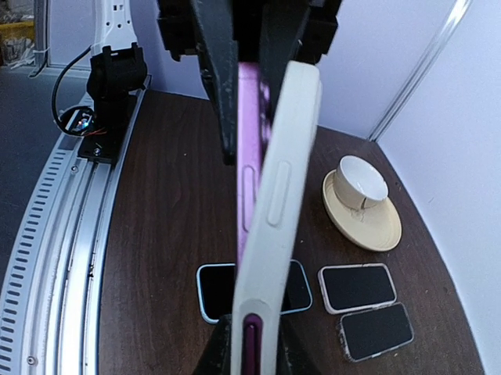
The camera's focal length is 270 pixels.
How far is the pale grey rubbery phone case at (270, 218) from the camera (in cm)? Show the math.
True span ~ 1.1 cm
Endpoints: (253, 216), (297, 223)
Span in the image = sqrt((297 - 253)**2 + (223 - 216)**2) = 45 px
Depth = focal length * true span / span in the image = 270 * 1.1 / 45 = 6.6 cm
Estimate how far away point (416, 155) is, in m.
0.677
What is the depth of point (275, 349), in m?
0.061
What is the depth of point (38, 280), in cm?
22.4
